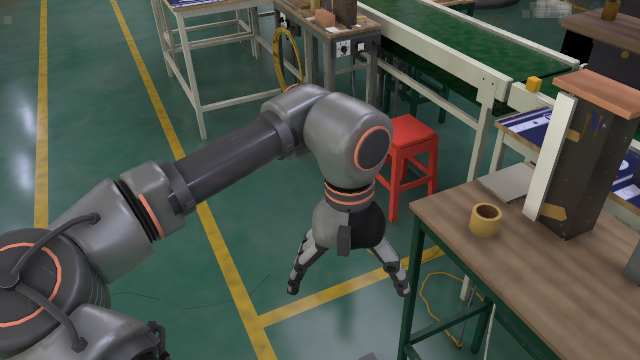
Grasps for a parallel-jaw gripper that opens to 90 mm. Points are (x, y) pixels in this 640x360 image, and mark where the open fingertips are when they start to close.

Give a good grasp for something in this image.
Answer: [[466, 217], [503, 226]]

